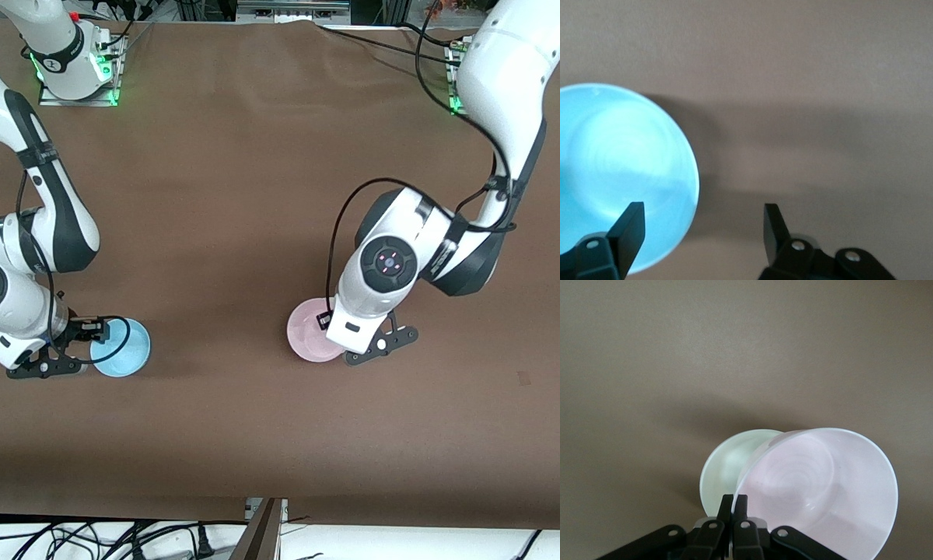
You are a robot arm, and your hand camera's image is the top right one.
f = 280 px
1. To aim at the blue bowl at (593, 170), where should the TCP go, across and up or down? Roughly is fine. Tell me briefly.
0.08 metres left and 0.01 metres up.
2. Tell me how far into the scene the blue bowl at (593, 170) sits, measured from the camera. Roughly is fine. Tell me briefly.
It's 0.20 metres away.
